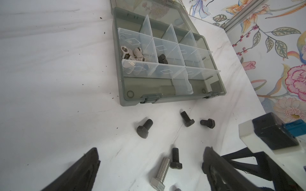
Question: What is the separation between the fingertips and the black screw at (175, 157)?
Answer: 0.145 m

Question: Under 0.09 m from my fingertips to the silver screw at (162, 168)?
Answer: no

